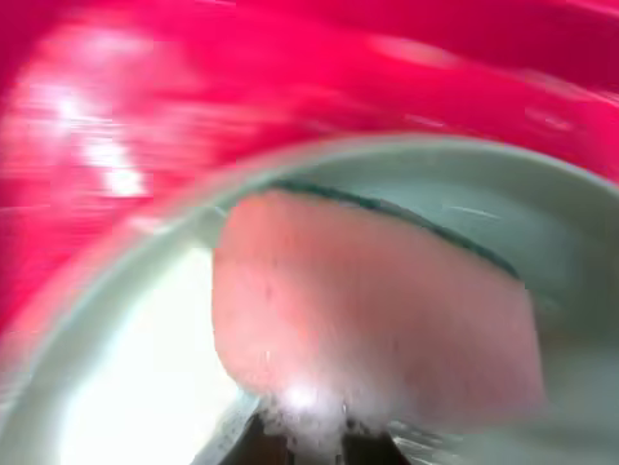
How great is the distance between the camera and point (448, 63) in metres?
0.10

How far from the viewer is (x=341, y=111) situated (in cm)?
9.6

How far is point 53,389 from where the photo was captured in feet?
0.32

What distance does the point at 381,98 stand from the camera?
0.10 meters

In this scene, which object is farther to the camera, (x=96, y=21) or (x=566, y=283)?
(x=566, y=283)

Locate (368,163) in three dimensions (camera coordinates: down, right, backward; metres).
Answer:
(-0.016, 0.014, -0.097)

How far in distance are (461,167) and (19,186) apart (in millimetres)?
100

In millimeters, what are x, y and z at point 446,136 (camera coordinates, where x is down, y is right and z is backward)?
(-23, 33, -100)

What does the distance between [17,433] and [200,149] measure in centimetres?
7.8

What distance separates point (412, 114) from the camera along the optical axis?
0.10 metres

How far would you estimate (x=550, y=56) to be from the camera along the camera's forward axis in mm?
97

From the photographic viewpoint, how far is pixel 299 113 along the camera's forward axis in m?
0.10

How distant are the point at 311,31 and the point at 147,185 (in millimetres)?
50

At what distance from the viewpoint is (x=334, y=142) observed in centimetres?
9.6

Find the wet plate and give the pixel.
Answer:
[101,362]

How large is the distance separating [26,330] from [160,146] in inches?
2.04

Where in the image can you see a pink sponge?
(377, 304)
